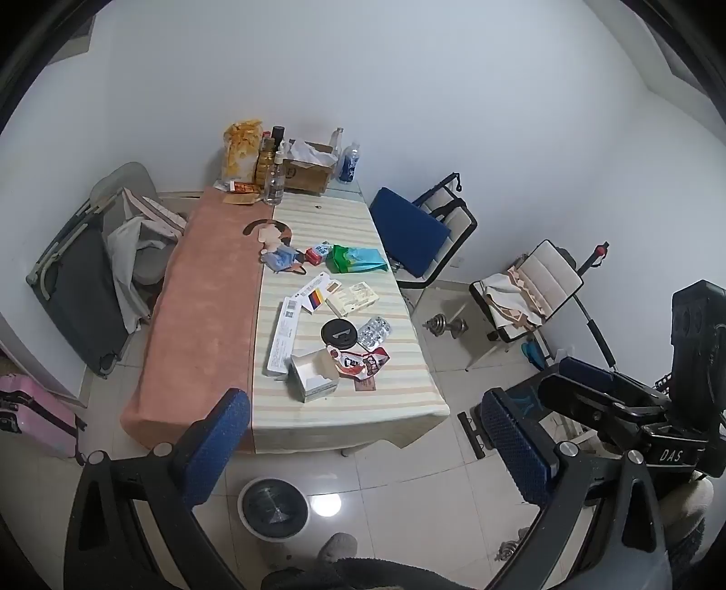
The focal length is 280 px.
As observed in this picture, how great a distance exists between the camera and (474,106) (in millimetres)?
1040

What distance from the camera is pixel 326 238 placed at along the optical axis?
94.8 cm

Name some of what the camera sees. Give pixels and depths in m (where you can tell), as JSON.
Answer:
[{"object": "folded cot", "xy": [76, 282]}, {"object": "blister pack", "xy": [374, 332], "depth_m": 0.737}, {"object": "black lid", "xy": [339, 333], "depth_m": 0.693}, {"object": "green bag", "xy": [356, 258], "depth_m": 0.864}, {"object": "pink suitcase", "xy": [32, 422]}, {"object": "table", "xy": [344, 403], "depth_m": 0.581}]

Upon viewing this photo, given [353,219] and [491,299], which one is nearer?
[353,219]

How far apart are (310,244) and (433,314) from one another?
1307mm

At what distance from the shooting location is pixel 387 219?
145.0 centimetres

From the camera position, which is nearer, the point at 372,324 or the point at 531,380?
the point at 372,324

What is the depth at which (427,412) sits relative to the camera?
0.629m

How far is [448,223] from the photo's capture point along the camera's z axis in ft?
4.430

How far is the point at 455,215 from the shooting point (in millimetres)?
1319

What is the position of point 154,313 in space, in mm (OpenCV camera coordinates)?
(-545, 12, 569)

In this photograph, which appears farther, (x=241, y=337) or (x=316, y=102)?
(x=316, y=102)

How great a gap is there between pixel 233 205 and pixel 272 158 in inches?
9.38

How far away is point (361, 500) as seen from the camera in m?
1.034

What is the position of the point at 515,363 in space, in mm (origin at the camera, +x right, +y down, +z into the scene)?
(1193, 439, 1966)

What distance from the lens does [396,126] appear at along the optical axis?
112.4cm

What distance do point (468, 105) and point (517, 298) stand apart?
1166mm

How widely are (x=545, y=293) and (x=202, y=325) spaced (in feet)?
6.061
